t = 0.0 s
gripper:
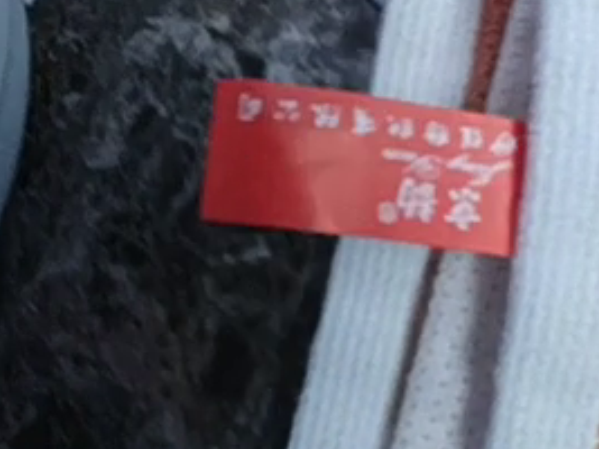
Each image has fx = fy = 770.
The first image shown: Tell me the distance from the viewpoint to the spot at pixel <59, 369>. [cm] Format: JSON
{"result_cm": 13.5}

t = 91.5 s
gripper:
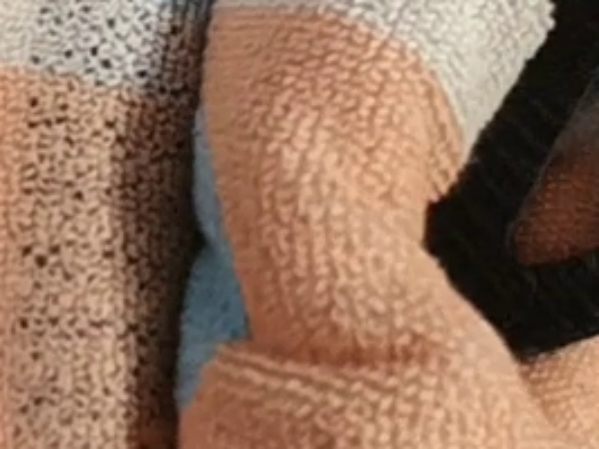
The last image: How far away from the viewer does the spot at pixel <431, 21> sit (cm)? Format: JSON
{"result_cm": 8.0}

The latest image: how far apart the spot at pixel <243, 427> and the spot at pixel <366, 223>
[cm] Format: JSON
{"result_cm": 2.4}

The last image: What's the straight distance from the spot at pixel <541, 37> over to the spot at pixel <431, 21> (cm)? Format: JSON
{"result_cm": 1.6}

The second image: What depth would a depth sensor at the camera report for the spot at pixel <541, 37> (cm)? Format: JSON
{"result_cm": 8.7}

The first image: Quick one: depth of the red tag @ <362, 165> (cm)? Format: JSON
{"result_cm": 8.5}

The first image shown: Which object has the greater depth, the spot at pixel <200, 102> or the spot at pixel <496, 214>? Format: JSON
{"result": "spot at pixel <200, 102>"}

